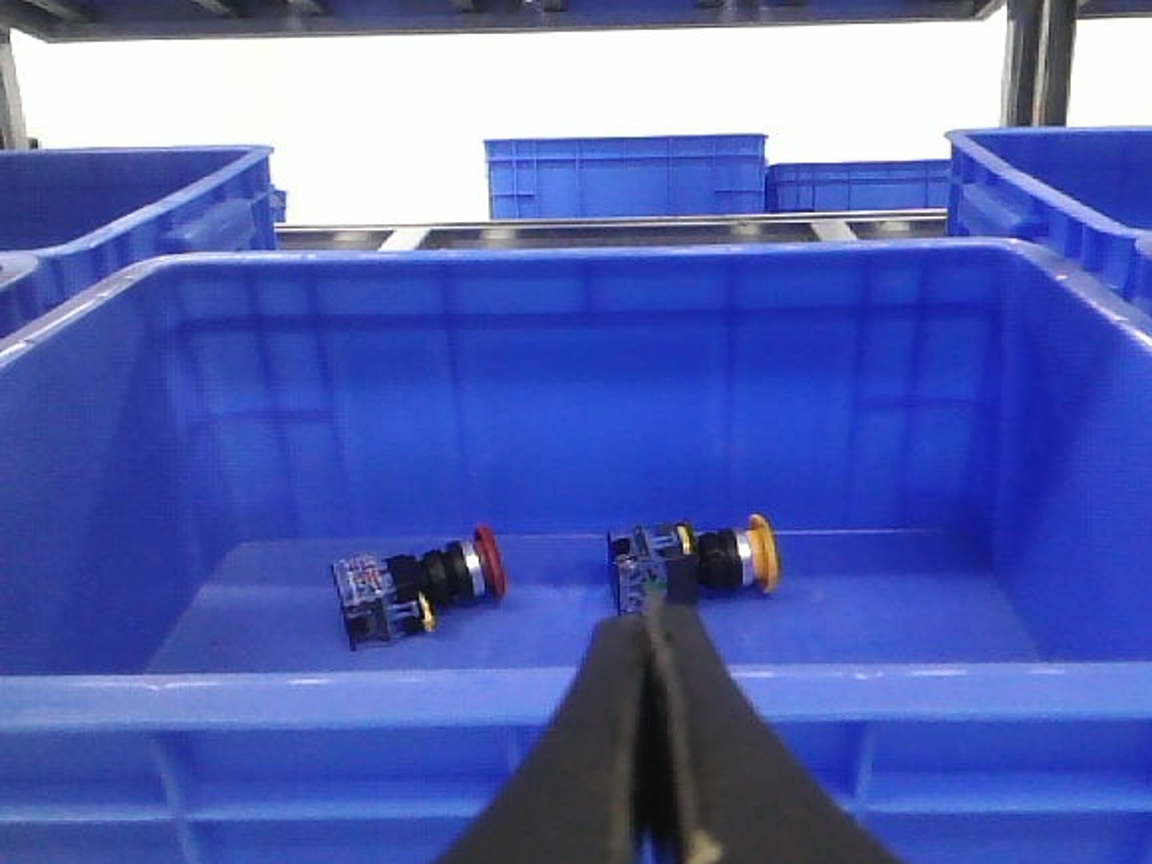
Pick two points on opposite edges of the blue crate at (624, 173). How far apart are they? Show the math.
Physical size ≈ 42.3 cm
Opposite edges: (490, 179), (764, 174)
Size in pixels = sqrt((764 - 490)^2 + (179 - 174)^2) = 274 px
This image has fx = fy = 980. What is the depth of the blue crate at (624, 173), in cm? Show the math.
Distance from the camera = focal length * physical size / size in pixels = 980 * 42.3 / 274 = 151.3 cm
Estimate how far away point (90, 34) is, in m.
2.078
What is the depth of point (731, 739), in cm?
8.4
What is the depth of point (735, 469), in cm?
51.6
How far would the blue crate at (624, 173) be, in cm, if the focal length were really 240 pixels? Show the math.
Distance from the camera = focal length * physical size / size in pixels = 240 * 42.3 / 274 = 37.1 cm
